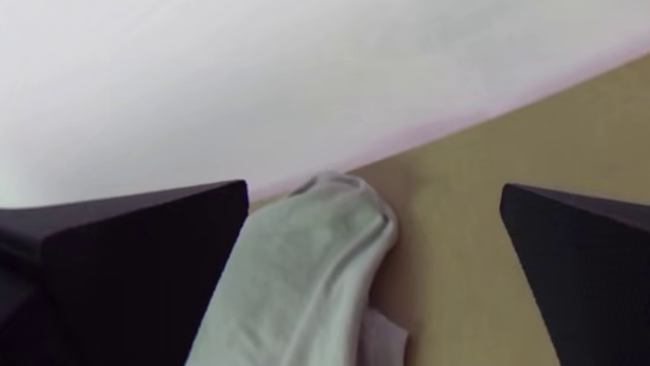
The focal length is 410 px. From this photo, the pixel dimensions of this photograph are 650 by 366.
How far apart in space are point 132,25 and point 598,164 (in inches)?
15.10

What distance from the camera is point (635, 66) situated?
26.2 cm

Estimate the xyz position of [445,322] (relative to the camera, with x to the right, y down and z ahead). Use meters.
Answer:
(0.079, 0.101, 0.269)

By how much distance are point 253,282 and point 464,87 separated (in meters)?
0.260

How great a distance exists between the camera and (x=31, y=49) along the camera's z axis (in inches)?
12.55

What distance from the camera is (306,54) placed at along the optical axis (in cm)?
31.5

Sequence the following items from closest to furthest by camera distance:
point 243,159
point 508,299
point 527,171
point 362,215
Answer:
point 508,299
point 527,171
point 362,215
point 243,159

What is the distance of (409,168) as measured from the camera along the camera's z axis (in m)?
0.353

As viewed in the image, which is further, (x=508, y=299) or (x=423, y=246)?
(x=423, y=246)

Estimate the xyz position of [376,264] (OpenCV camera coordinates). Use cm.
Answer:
(3.9, 6.4, 31.4)

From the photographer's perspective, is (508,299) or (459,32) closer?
(508,299)

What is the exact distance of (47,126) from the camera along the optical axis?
0.407 metres

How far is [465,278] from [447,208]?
0.061m

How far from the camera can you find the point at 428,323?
0.275 metres

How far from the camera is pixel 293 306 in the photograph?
339 mm

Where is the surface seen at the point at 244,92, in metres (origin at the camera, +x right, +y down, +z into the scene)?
(-0.072, -0.077, 0.350)

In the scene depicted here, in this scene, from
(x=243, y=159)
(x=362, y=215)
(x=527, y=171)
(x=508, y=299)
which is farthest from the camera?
(x=243, y=159)

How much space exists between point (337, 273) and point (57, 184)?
43.1cm

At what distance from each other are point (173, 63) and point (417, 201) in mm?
237

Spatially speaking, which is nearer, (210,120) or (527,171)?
(527,171)

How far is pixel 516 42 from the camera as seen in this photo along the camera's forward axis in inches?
11.42

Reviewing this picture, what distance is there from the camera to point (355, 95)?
1.127ft

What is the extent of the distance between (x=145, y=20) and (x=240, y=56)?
3.45 inches
